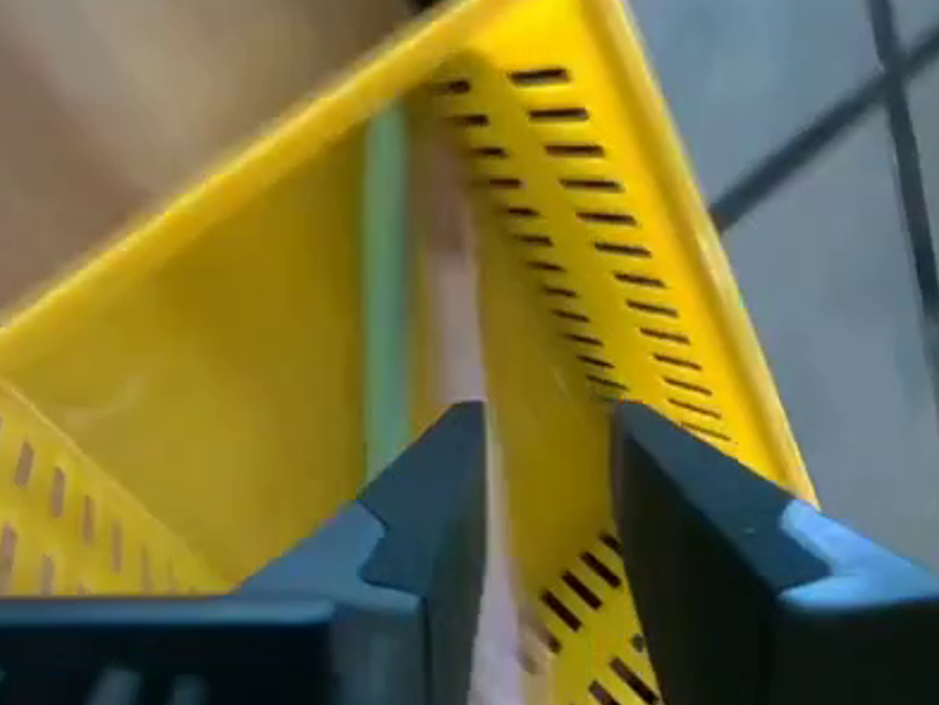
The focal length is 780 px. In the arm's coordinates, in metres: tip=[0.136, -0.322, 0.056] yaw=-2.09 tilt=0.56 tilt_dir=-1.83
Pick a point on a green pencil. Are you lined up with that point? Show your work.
Green pencil: pixel (388, 264)
Where the gripper would land: (379, 333)
Gap right in the picture ≈ 0.002 m
Gap up in the picture ≈ 0.014 m
Picture right, in the arm's axes = (cos(yaw), sin(yaw)) = (cos(-2.09), sin(-2.09)) = (-0.496, -0.868)
Picture up, in the arm's axes = (-sin(yaw), cos(yaw)) = (0.868, -0.496)
Move = gap right × picture right + gap up × picture up = 0.002 × (-0.496, -0.868) + 0.014 × (0.868, -0.496) = (0.011, -0.009) m
New position = tip + move = (0.136, -0.322) + (0.011, -0.009) = (0.147, -0.331) m
Distance to move = √(0.011² + (-0.009)²) = 0.014 m
Lined up (within 0.02 m)? 0.014 < 0.02, so yes
